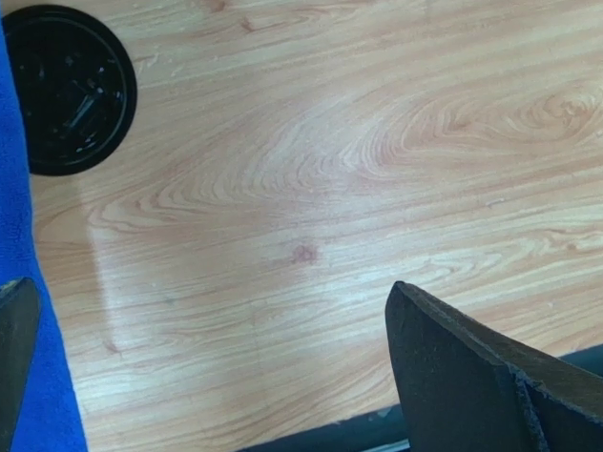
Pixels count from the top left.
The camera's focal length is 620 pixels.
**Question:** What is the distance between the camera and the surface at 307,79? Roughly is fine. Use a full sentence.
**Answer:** From the viewpoint of this photo, the surface at 307,79 is 0.38 meters away.

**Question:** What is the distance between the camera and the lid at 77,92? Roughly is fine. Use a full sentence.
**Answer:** From the viewpoint of this photo, the lid at 77,92 is 0.33 meters away.

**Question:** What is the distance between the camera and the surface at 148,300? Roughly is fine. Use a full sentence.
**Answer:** From the viewpoint of this photo, the surface at 148,300 is 0.37 meters away.

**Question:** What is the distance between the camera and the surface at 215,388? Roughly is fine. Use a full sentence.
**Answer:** From the viewpoint of this photo, the surface at 215,388 is 0.39 meters away.

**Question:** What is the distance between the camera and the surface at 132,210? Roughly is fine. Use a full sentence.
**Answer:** From the viewpoint of this photo, the surface at 132,210 is 0.36 meters away.

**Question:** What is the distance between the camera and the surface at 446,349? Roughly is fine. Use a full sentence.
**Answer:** From the viewpoint of this photo, the surface at 446,349 is 0.12 meters away.

